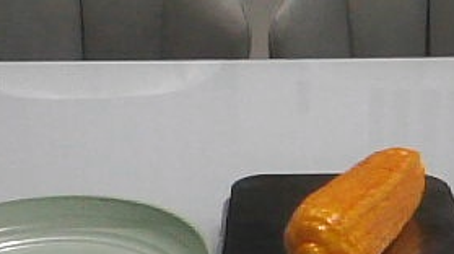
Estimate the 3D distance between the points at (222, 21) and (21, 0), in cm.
30.9
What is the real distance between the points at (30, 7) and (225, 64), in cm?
31.4
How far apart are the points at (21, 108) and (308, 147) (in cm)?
30.4
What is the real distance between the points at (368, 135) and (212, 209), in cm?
20.1
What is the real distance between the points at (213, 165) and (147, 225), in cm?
17.2
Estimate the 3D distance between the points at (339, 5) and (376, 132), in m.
0.515
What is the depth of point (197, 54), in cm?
114.4
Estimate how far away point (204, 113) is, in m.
0.783
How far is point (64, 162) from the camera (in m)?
0.665
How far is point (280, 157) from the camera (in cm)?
67.6
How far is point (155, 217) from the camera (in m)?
0.491
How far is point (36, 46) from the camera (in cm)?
118.6
